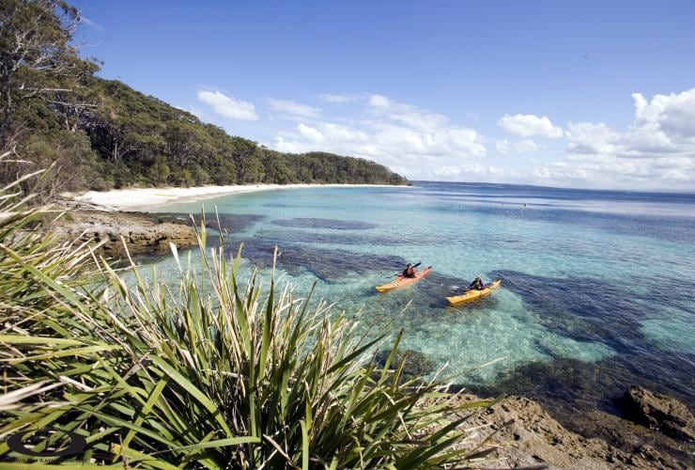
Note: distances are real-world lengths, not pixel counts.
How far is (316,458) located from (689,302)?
20.2m

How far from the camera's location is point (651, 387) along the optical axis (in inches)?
327

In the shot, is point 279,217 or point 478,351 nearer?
point 478,351

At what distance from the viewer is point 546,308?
43.3 feet

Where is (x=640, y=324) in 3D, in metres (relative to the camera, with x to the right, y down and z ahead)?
(10.60, 3.25, 12.08)

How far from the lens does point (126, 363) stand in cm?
177

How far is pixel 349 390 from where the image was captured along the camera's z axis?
252 centimetres

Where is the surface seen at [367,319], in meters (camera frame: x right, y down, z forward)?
(0.66, 2.74, 10.87)

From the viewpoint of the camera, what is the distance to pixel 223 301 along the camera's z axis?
83.3 inches

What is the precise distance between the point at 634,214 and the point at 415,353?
71.9 m

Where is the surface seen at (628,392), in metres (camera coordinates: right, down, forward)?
(6.22, 3.48, 7.37)

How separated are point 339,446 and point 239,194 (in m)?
62.0

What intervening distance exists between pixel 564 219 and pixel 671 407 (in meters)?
48.1

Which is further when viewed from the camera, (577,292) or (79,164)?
(79,164)

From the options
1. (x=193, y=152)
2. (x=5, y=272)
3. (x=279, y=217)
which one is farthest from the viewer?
(x=193, y=152)

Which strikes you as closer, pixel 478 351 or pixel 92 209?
pixel 92 209

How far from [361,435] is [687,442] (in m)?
8.02

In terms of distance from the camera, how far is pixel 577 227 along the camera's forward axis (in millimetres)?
39719

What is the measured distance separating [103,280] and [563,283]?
19194mm

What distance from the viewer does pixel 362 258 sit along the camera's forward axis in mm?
19266

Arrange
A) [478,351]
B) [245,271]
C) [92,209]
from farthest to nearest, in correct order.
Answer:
1. [245,271]
2. [478,351]
3. [92,209]

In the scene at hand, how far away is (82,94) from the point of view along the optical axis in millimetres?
25984

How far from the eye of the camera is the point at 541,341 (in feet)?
33.9
